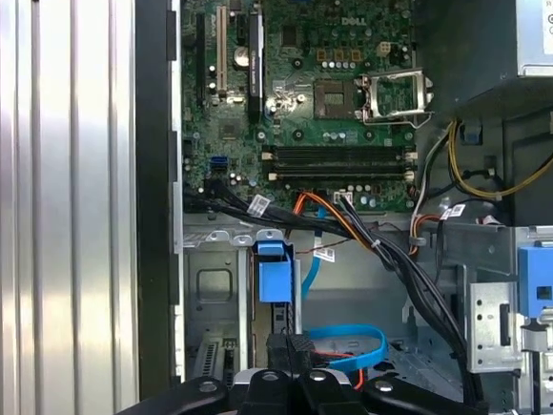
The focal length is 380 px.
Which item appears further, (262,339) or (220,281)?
(220,281)

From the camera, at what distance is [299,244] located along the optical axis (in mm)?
349

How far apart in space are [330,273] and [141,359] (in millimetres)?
238

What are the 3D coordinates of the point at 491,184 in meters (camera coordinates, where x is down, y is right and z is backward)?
(-0.025, 0.238, -0.424)

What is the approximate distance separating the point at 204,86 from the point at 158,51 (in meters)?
0.15

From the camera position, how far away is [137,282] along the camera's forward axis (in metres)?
0.22

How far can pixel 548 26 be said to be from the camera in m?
0.27

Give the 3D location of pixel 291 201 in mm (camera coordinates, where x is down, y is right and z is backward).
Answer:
(-6, 15, -388)

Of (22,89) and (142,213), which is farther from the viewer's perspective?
(22,89)

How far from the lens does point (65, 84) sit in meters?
0.39

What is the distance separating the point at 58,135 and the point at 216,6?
0.702 feet

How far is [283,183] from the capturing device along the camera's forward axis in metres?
0.39

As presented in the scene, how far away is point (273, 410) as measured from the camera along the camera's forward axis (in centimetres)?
9.3

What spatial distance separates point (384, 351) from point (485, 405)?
0.272ft

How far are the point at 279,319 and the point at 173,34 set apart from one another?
0.20m

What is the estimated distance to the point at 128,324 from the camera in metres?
0.39

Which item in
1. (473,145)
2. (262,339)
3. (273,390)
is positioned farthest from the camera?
(473,145)

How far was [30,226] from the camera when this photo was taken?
382 mm

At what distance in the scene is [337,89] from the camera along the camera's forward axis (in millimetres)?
397

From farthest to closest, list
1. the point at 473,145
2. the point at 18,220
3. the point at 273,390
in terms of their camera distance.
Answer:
the point at 473,145 → the point at 18,220 → the point at 273,390

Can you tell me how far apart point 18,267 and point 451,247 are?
16.77 inches

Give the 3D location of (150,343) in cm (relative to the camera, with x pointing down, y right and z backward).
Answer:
(8.2, -7.6, -22.4)

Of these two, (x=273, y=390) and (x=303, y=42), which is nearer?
(x=273, y=390)
